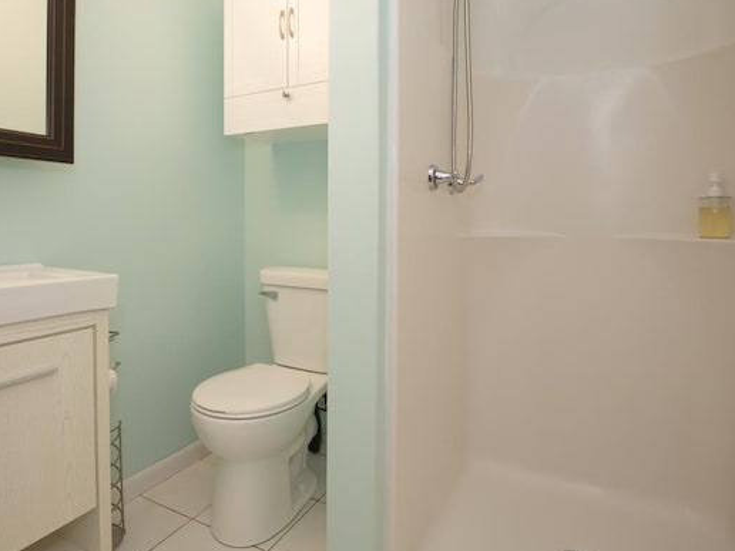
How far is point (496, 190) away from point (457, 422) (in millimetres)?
874

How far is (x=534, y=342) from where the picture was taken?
1562 millimetres

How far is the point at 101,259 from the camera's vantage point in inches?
57.5

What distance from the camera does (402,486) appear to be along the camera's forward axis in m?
1.05

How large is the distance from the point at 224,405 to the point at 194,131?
43.4 inches

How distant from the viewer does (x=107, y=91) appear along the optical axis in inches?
56.6

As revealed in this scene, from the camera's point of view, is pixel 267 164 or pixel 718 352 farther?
pixel 267 164

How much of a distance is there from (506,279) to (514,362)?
31 centimetres

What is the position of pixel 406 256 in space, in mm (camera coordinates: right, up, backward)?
(95, 45, -1016)

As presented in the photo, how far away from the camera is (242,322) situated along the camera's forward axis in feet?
6.69

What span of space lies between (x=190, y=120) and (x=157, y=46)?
0.88ft

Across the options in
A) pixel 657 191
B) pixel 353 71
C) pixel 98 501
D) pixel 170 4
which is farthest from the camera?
pixel 170 4

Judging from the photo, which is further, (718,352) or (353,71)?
(718,352)

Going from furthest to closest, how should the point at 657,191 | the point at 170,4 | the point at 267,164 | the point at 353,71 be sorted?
1. the point at 267,164
2. the point at 170,4
3. the point at 657,191
4. the point at 353,71

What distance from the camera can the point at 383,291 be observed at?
0.97m

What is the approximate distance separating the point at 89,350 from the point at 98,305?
11cm

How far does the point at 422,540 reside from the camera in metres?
1.20

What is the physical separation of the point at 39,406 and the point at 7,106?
0.81m

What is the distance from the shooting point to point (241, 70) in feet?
5.28

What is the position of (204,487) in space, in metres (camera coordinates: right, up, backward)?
(-0.62, -0.81, -1.65)

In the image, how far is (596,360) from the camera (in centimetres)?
147

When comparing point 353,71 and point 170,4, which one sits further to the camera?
point 170,4

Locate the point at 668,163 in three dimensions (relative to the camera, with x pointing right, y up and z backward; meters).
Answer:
(0.98, 0.36, -1.34)
